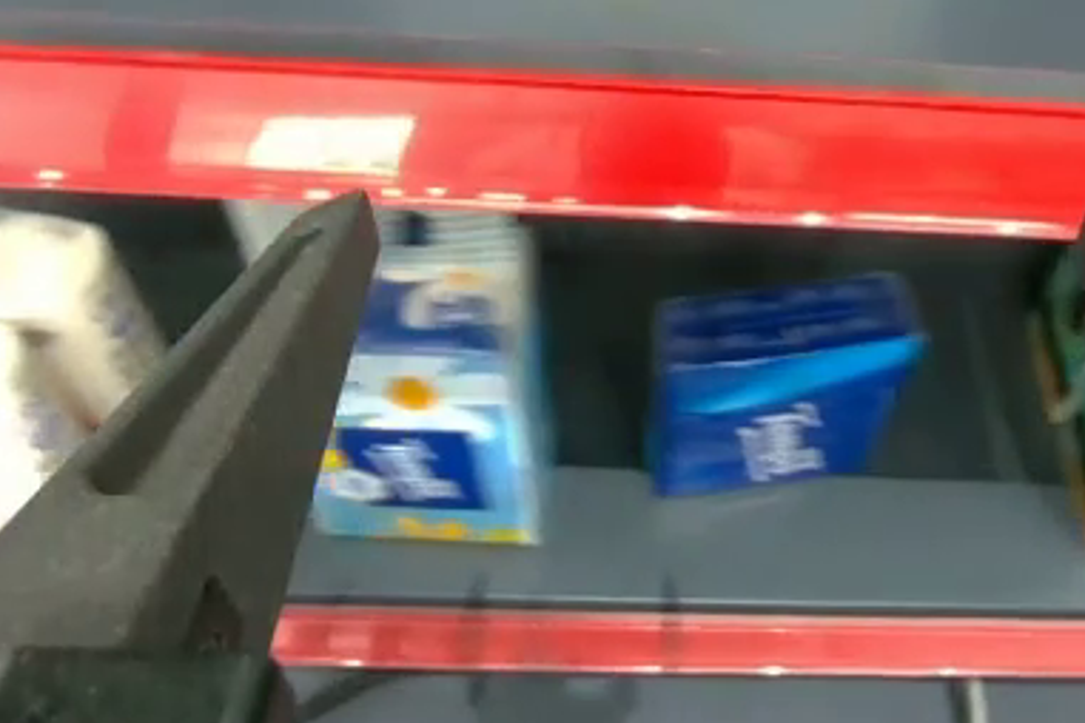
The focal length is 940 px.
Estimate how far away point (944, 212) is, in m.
0.266
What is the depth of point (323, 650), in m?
0.580
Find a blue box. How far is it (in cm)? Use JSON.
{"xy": [784, 385], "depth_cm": 53.9}
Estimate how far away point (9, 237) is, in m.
0.540
